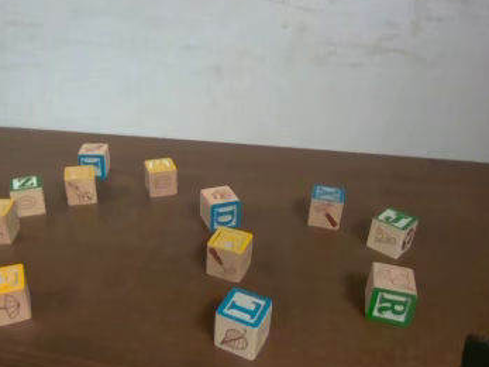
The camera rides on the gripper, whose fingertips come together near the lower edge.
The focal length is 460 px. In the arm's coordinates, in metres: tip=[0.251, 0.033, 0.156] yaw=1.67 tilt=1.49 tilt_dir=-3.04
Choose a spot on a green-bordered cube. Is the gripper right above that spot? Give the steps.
Green-bordered cube: at (391, 291)
Going straight down, the gripper lands: below the picture
Gap right in the picture ≈ 0.141 m
Gap up in the picture ≈ 0.192 m
Picture right, in the arm's axes = (cos(yaw), sin(yaw)) = (cos(1.67), sin(1.67)) = (-0.099, 0.995)
Picture up, in the arm's axes = (-sin(yaw), cos(yaw)) = (-0.995, -0.099)
Move = gap right × picture right + gap up × picture up = 0.141 × (-0.099, 0.995) + 0.192 × (-0.995, -0.099) = (-0.205, 0.121) m
Goal = tip + move = (0.251, 0.033) + (-0.205, 0.121) = (0.046, 0.154) m
Distance to move = √((-0.205)² + 0.121²) = 0.238 m
Lined up (within 0.02 m)? 0.238 ≥ 0.02, so no
